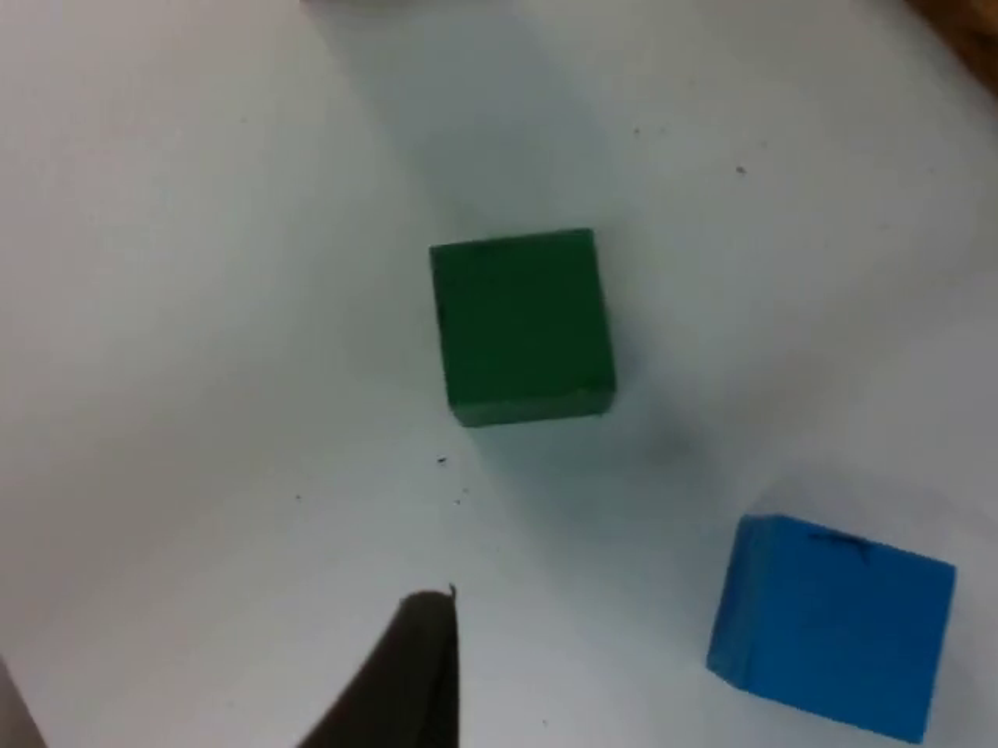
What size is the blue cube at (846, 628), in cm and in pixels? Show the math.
Actual span ≈ 6.4 cm
Edge pixels: (722, 592), (939, 656)
Apparent span = √((939 − 722)² + (656 − 592)²) = 226 px
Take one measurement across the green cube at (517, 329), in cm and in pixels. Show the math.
Actual span ≈ 4.9 cm
Edge pixels: (441, 338), (606, 319)
Apparent span = √((606 − 441)² + (338 − 319)²) = 166 px
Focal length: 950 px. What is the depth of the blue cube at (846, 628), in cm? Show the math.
Distance from the camera = focal length × actual span ÷ apparent span = 950 × 6.4 ÷ 226 = 26.9 cm
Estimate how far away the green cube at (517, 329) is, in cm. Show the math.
Distance from the camera = focal length × actual span ÷ apparent span = 950 × 4.9 ÷ 166 = 28.0 cm
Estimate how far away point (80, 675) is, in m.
0.310
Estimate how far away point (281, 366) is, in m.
0.326
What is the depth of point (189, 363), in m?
0.327
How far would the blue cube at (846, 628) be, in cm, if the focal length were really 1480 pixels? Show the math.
Distance from the camera = focal length × actual span ÷ apparent span = 1480 × 6.4 ÷ 226 = 41.9 cm
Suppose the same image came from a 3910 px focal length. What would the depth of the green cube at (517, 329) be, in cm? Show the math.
Distance from the camera = focal length × actual span ÷ apparent span = 3910 × 4.9 ÷ 166 = 115.4 cm
